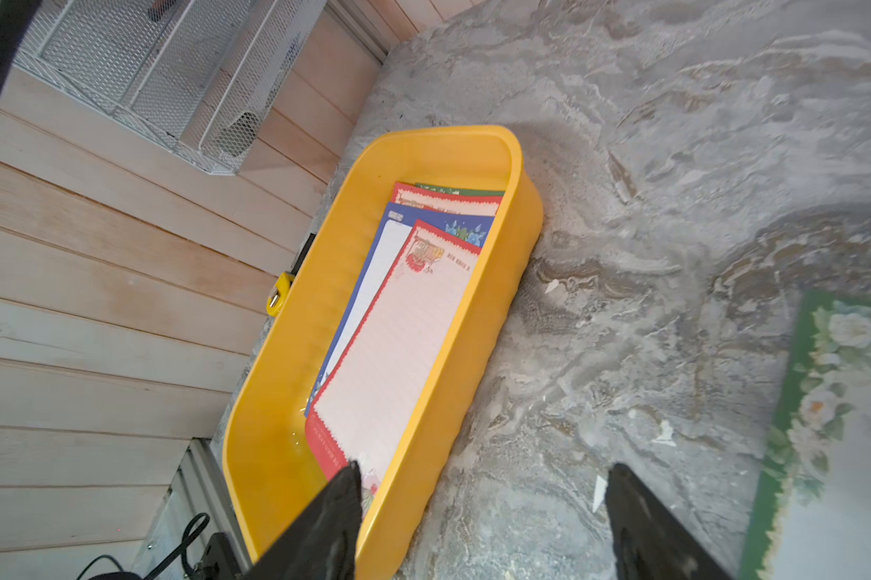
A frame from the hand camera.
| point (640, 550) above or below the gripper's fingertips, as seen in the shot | Below. |
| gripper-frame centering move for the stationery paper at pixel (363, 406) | Left: 123 millimetres, down: 168 millimetres. |
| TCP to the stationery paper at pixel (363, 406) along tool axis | 198 millimetres. |
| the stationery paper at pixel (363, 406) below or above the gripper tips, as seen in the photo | Above. |
